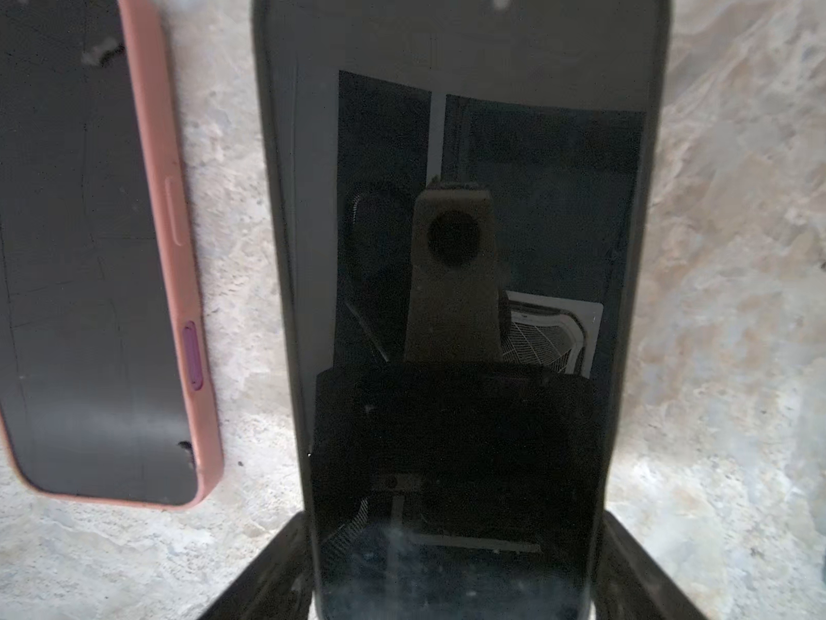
| remaining fingertip advance to the pink-cased phone near [83, 269] | 40 millimeters. |
| Camera frame vertical offset sign from the gripper axis for the pink-cased phone near [83, 269] | Up. |
| hand lateral shift for the pink-cased phone near [83, 269] | Left by 105 millimeters. |
